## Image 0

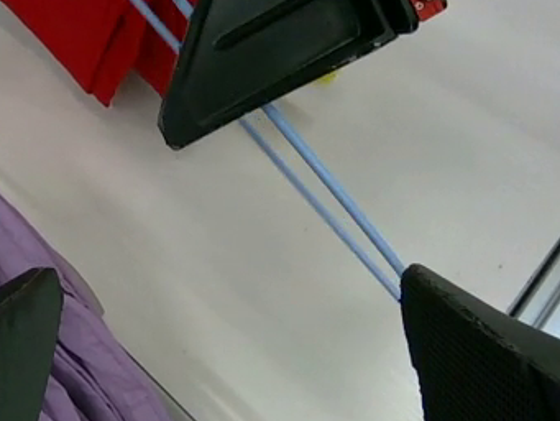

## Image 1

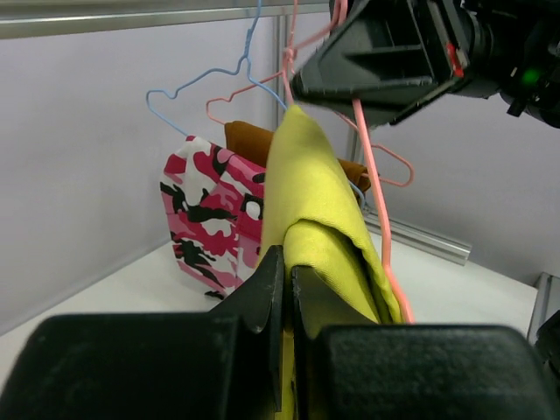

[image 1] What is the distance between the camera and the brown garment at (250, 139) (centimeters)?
Around 56.0 cm
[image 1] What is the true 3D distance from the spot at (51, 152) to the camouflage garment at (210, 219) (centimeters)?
Around 28.9 cm
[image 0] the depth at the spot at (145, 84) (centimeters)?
Around 60.8 cm
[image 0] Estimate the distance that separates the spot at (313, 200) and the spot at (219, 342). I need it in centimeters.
Around 14.8 cm
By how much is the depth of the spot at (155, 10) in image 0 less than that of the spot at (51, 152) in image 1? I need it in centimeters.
13.3 cm
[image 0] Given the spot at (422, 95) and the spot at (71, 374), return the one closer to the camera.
The spot at (71, 374)
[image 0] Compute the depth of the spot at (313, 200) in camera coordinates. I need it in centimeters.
Around 56.1 cm
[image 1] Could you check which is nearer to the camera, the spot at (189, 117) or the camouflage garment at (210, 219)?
The camouflage garment at (210, 219)
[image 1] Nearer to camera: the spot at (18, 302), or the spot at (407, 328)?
The spot at (407, 328)
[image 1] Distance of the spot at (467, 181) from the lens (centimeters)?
Around 73.5 cm
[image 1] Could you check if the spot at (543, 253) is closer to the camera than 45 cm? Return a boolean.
False
